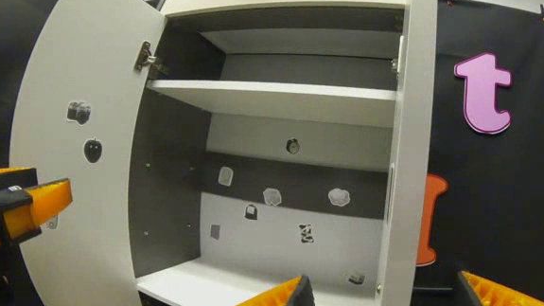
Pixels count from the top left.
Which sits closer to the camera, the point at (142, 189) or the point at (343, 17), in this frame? the point at (343, 17)
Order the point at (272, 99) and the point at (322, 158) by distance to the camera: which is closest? the point at (272, 99)
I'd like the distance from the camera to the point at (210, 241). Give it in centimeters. 75.0 cm
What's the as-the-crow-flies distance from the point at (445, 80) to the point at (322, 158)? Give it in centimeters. 44.7 cm
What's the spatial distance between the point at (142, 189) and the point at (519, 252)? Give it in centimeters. 91.3 cm
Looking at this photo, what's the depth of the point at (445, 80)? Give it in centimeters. 72.5 cm
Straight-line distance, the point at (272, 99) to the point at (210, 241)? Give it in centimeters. 48.4 cm
